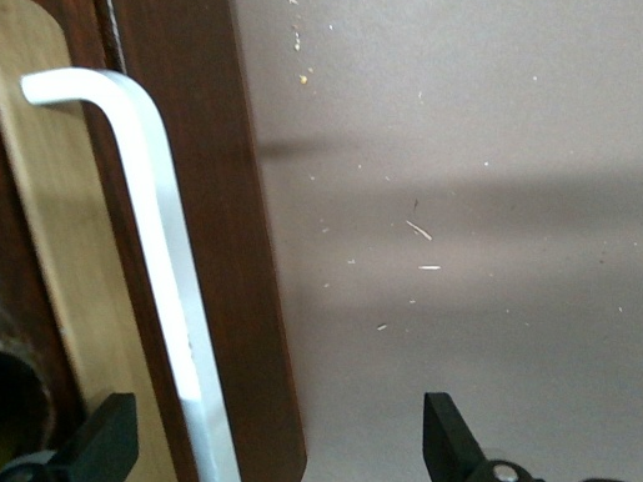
Point to the white bar. It may not be in the frame, in which case answer null. <152, 224>
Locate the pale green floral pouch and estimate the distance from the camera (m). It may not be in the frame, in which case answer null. null
Verify: the surface at <547, 141> has smaller depth from the camera than the surface at <584, 401>. Write 1 for yes and 0 for no. 1
which one is more distant the surface at <176, 131> or the surface at <74, 396> The surface at <176, 131>.
